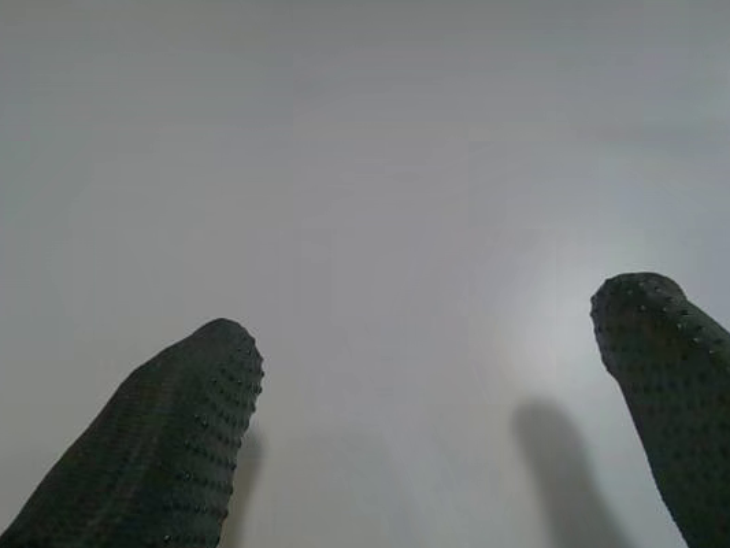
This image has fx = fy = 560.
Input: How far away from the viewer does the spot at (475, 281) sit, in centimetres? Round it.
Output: 15 cm
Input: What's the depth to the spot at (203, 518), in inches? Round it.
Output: 3 in
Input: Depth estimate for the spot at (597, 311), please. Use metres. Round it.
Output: 0.10 m
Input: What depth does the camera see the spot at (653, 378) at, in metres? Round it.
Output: 0.08 m
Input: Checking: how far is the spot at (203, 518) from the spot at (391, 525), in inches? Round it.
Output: 2 in
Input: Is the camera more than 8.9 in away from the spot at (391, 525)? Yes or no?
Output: no
